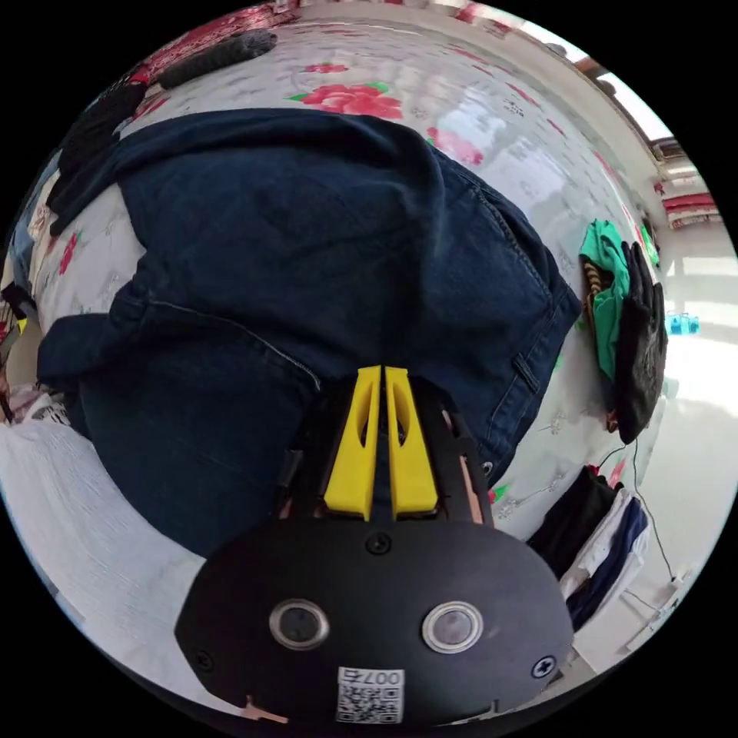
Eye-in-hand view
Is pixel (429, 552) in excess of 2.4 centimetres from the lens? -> yes
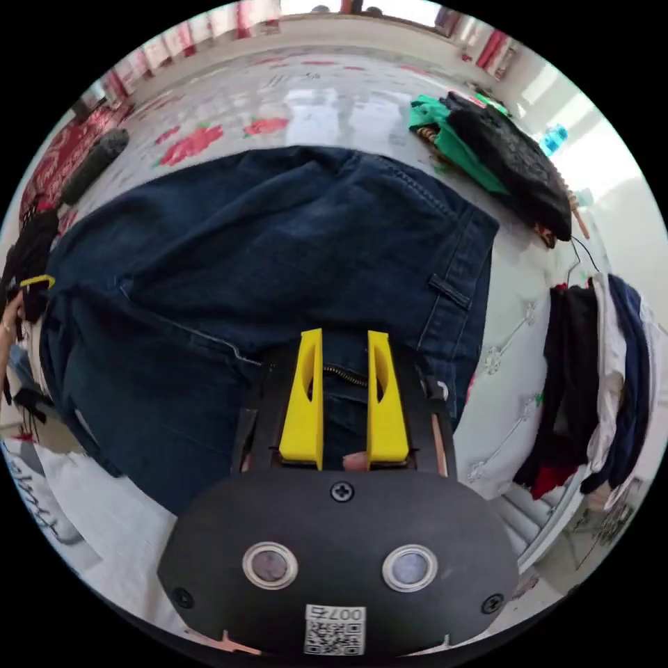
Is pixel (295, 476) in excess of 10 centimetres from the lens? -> no
